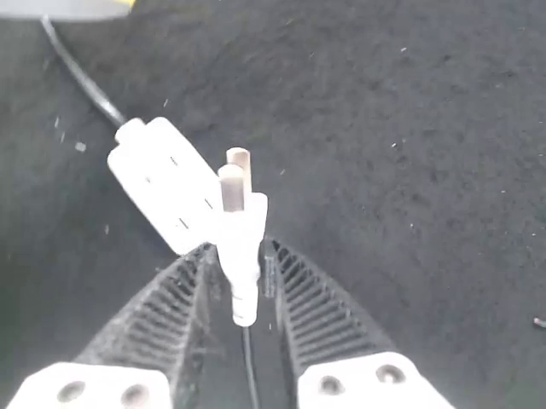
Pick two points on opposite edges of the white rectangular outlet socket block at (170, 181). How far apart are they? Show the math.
Real size ≈ 3.0 cm
Edges: (138, 207), (201, 157)
Size in pixels = √((201 - 138)² + (207 - 157)²) = 80 px
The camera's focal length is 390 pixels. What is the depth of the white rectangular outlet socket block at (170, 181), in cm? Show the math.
Distance from the camera = focal length × real size / size in pixels = 390 × 3.0 / 80 = 14.6 cm
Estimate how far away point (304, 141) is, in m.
0.175
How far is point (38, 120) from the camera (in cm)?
16.3
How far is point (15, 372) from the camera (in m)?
0.157
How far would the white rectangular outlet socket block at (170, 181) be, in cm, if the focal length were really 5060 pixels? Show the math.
Distance from the camera = focal length × real size / size in pixels = 5060 × 3.0 / 80 = 189.8 cm
